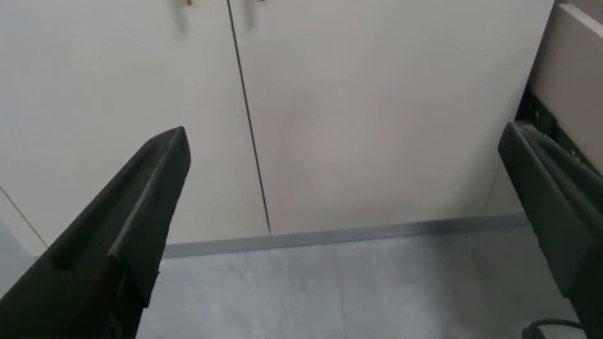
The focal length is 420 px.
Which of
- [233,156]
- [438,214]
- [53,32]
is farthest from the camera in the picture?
[438,214]

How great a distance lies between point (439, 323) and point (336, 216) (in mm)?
287

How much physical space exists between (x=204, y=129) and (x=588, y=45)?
53.5cm

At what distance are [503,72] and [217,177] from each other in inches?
18.80

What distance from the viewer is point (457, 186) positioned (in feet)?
2.511

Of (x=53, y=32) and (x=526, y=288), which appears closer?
(x=53, y=32)

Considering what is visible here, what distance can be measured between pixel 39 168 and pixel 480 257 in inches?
33.48

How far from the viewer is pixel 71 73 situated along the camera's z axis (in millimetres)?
547

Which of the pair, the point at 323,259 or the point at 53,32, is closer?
the point at 53,32

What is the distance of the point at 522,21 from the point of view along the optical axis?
540 millimetres

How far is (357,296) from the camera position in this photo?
852 mm

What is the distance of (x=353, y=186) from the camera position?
0.747 meters

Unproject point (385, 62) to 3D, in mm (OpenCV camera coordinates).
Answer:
(118, -151, 572)

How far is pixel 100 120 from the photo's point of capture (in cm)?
60.3

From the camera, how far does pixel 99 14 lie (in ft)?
1.631

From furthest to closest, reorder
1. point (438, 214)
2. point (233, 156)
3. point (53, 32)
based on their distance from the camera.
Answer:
point (438, 214), point (233, 156), point (53, 32)

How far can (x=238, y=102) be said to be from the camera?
603 millimetres

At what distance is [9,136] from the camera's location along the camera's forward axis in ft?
1.986

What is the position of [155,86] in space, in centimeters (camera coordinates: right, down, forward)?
(-19.9, -11.4, 57.2)

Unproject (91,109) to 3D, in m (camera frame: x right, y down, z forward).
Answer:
(-0.293, -0.085, 0.588)

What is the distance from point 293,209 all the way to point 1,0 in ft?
1.713

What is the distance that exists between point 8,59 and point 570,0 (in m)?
0.792

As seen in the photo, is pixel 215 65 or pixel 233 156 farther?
pixel 233 156
